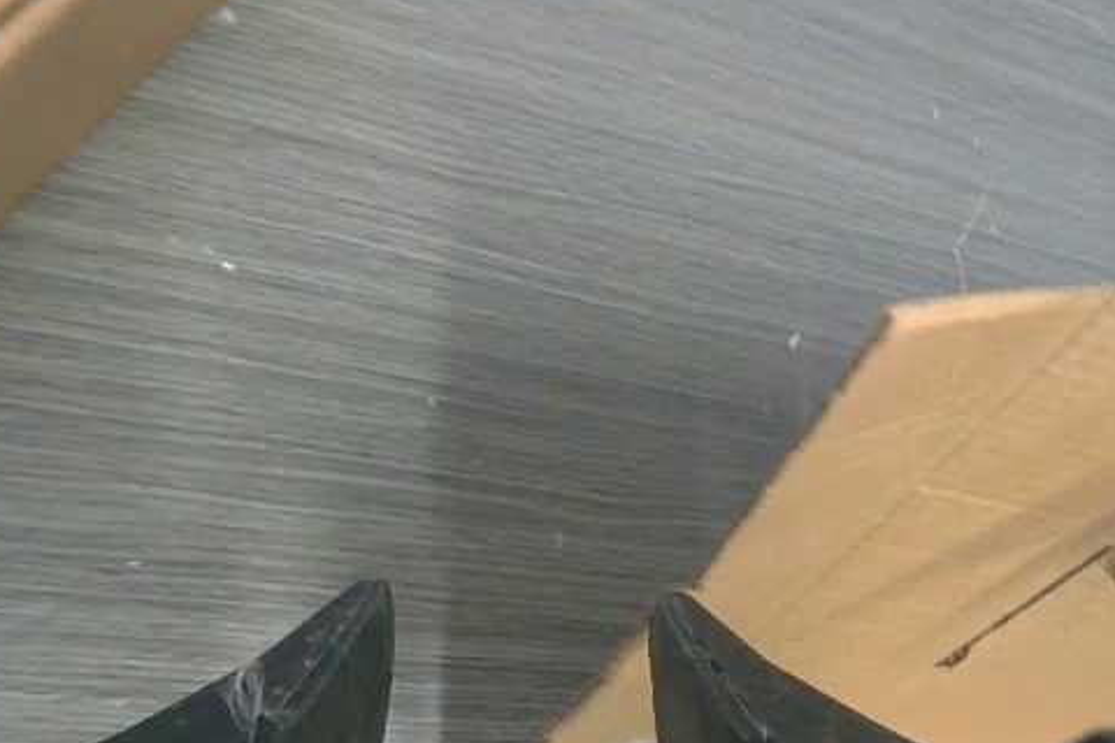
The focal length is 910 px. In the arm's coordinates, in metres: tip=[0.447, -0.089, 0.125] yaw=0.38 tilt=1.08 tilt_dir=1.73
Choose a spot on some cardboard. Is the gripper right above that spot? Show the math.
Cardboard: pixel (1006, 549)
Going straight down, the gripper lands at: (367, 609)
Offset right in the image ≈ 0.114 m
Offset up in the image ≈ 0.013 m
Image right, in the arm's axes = (cos(yaw), sin(yaw)) = (cos(0.38), sin(0.38)) = (0.929, 0.371)
Image up, in the arm's axes = (-sin(yaw), cos(yaw)) = (-0.371, 0.929)
Move = offset right * image right + offset up * image up = 0.114 * (0.929, 0.371) + 0.013 * (-0.371, 0.929) = (0.101, 0.054) m
New position = tip + move = (0.447, -0.089) + (0.101, 0.054) = (0.548, -0.035) m
Distance to move = sqrt(0.101^2 + 0.054^2) = 0.115 m
Lined up (within 0.02 m)? 0.115 >= 0.02, so no
